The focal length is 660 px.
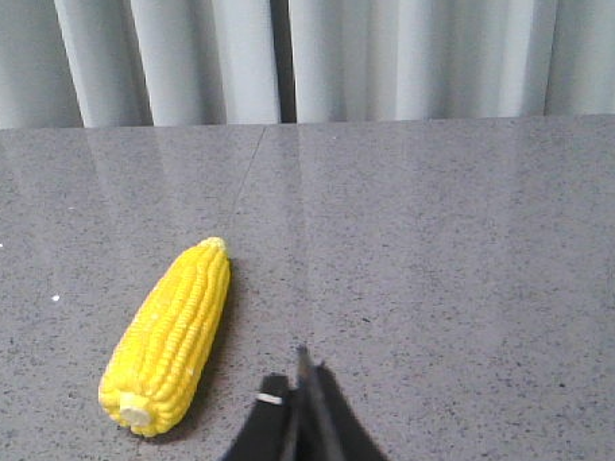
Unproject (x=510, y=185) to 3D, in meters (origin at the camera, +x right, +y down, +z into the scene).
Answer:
(0.182, -0.040, 0.605)

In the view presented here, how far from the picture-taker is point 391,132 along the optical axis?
0.726m

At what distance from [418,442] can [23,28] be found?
649 millimetres

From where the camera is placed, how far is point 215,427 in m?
0.375

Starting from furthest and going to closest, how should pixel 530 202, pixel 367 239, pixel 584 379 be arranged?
pixel 530 202
pixel 367 239
pixel 584 379

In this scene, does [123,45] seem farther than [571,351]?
Yes

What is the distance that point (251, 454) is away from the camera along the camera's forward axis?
8.5cm

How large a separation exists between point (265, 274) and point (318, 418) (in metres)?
0.413

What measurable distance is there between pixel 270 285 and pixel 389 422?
15.6 cm

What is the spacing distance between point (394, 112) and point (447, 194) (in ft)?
0.632

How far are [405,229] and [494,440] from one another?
223mm

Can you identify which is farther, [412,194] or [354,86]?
[354,86]

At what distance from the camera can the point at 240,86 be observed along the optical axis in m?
0.763

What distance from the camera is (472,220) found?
1.822 ft

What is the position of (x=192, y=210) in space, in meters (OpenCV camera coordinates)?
(-0.105, -0.018, 0.601)

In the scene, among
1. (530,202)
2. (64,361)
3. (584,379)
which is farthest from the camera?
(530,202)

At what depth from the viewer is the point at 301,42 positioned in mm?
729

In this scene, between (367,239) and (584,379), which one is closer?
(584,379)

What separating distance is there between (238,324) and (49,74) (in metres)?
0.491

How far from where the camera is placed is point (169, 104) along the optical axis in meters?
0.783

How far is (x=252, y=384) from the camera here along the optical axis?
40.4 centimetres

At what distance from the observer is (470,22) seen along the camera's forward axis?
28.13 inches

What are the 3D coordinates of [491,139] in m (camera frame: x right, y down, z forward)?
(0.190, -0.094, 0.697)
